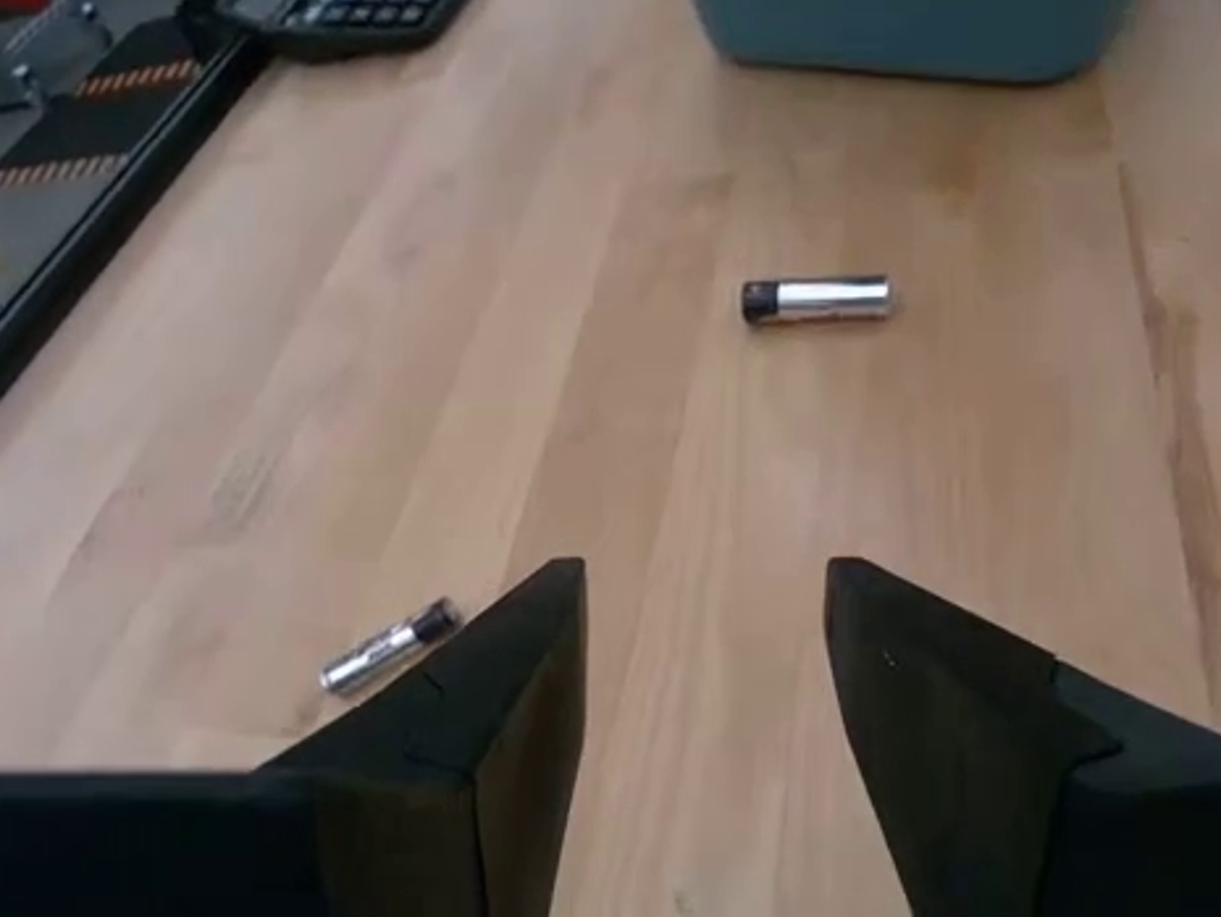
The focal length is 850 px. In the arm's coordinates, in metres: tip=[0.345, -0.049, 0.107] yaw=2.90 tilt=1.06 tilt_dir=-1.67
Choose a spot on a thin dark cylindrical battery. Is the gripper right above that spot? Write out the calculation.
Thin dark cylindrical battery: at (828, 298)
Spot straight below the gripper: (807, 847)
Offset right in the picture ≈ 0.028 m
Offset up in the picture ≈ 0.167 m
Picture right, in the arm's axes = (cos(yaw), sin(yaw)) = (cos(2.90), sin(2.90)) = (-0.971, 0.239)
Picture up, in the arm's axes = (-sin(yaw), cos(yaw)) = (-0.239, -0.971)
Move = offset right × picture right + offset up × picture up = 0.028 × (-0.971, 0.239) + 0.167 × (-0.239, -0.971) = (-0.067, -0.155) m
Target = tip + move = (0.345, -0.049) + (-0.067, -0.155) = (0.278, -0.204) m
Distance to move = √((-0.067)² + (-0.155)²) = 0.169 m
Lined up (within 0.02 m)? 0.169 ≥ 0.02, so no
